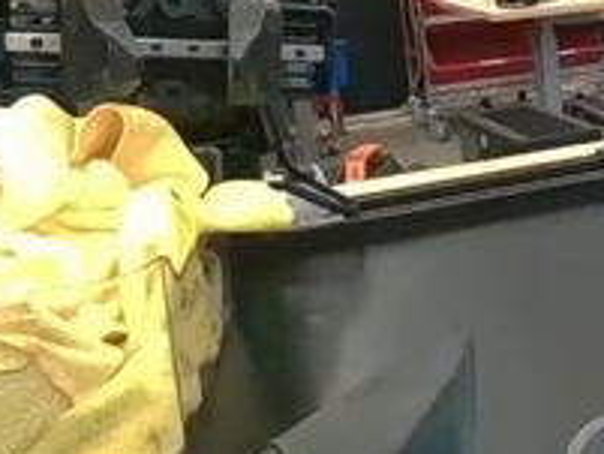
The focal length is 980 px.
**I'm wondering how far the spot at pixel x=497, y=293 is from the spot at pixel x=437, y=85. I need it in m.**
4.252

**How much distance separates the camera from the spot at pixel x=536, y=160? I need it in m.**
0.865

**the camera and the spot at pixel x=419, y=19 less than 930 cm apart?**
yes

